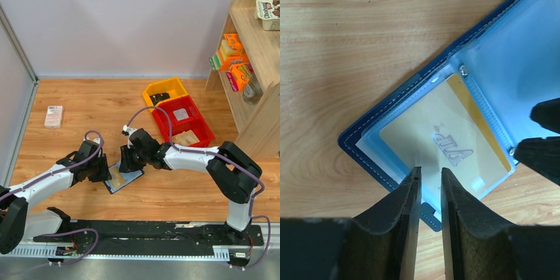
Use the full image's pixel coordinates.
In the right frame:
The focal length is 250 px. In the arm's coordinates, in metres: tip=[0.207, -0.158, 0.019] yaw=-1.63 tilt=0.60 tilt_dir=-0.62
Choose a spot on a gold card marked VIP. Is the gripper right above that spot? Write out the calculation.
Gold card marked VIP: at (443, 140)
Going straight down, the gripper lands at: (425, 164)
Error right in the picture ≈ 0.012 m
Error up in the picture ≈ 0.015 m
Picture right, in the arm's axes = (cos(yaw), sin(yaw)) = (cos(-1.63), sin(-1.63)) = (-0.059, -0.998)
Picture up, in the arm's axes = (-sin(yaw), cos(yaw)) = (0.998, -0.059)
Move = error right × picture right + error up × picture up = 0.012 × (-0.059, -0.998) + 0.015 × (0.998, -0.059) = (0.014, -0.013) m
New position = tip + move = (0.207, -0.158) + (0.014, -0.013) = (0.221, -0.171) m
Distance to move = √(0.014² + (-0.013)²) = 0.019 m
Lined up (within 0.02 m)? 0.019 < 0.02, so yes
